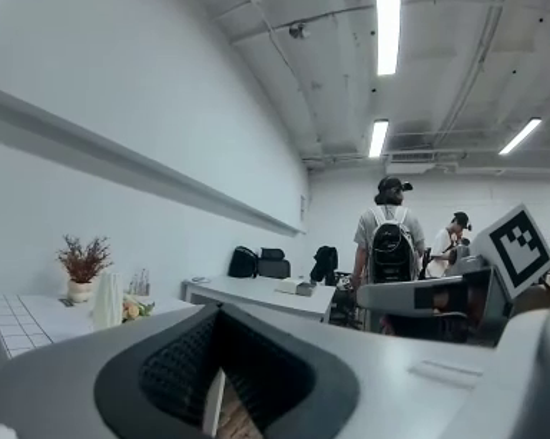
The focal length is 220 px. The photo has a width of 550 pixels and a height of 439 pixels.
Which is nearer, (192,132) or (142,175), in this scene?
(142,175)

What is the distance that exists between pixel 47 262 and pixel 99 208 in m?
0.361

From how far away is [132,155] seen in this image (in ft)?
2.990

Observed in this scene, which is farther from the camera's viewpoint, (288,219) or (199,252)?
(288,219)

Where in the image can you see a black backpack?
(390,245)

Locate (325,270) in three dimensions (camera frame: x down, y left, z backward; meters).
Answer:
(0.794, -0.796, -3.403)

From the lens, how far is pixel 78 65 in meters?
0.519

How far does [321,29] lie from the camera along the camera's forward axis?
1.785 metres

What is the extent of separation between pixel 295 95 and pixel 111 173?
2546mm

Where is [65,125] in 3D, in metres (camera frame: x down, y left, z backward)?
(-0.384, 0.828, -0.560)

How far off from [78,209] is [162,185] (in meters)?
0.571

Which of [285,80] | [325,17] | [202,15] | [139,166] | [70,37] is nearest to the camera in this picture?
[70,37]

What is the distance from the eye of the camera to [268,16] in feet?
5.074

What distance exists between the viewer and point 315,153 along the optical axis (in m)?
4.351

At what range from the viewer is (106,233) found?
0.879m

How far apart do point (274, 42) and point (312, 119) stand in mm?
1599

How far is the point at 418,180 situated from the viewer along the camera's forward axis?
4467mm

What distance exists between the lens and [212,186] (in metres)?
1.533
